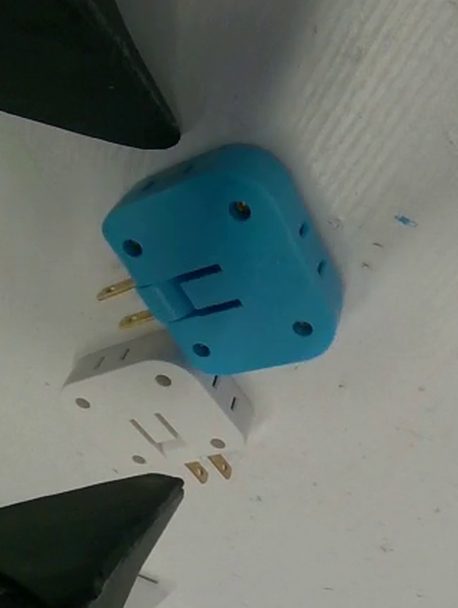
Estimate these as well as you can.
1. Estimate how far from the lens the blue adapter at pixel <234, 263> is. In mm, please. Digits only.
152
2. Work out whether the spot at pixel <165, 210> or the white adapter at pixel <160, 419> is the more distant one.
white adapter at pixel <160, 419>
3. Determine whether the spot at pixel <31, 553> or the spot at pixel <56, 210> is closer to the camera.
spot at pixel <31, 553>
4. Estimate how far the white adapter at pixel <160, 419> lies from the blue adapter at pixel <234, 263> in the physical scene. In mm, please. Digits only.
84
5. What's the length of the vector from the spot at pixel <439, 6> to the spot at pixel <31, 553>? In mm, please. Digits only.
135
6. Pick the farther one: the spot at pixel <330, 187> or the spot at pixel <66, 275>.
spot at pixel <66, 275>
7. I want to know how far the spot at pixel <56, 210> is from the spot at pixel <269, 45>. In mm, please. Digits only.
84
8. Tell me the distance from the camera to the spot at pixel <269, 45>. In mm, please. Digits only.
134
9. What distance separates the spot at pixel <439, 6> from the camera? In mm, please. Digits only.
121
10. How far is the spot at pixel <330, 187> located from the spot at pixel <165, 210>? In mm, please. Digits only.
45
